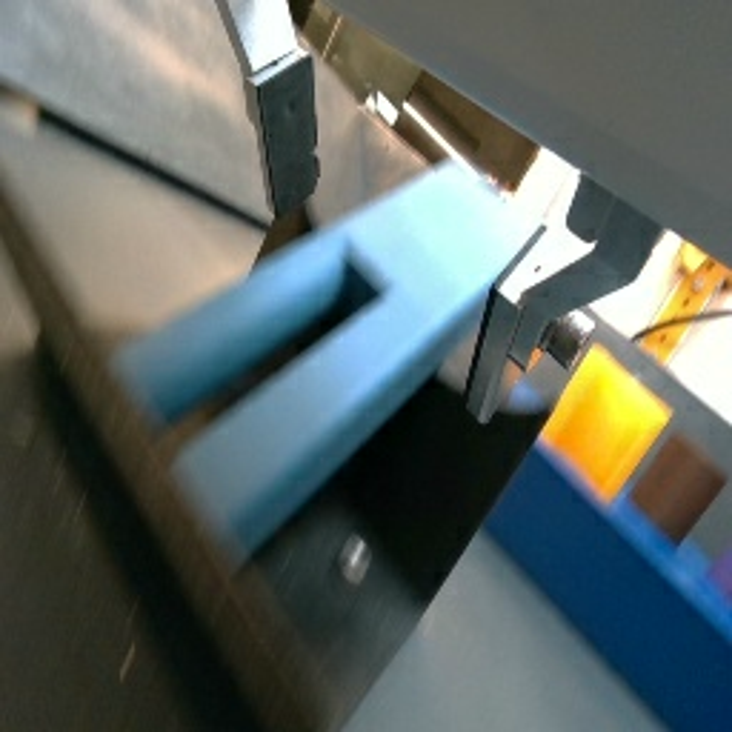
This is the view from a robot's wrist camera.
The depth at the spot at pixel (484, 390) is 12.3 cm.
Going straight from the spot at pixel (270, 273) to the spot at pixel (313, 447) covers 4.7 cm.
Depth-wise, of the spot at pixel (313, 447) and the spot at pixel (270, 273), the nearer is the spot at pixel (313, 447).
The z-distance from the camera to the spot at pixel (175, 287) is 22.4 cm.
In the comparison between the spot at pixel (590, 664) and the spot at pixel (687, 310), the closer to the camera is the spot at pixel (590, 664).
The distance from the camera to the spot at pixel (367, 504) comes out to 16.3 cm.
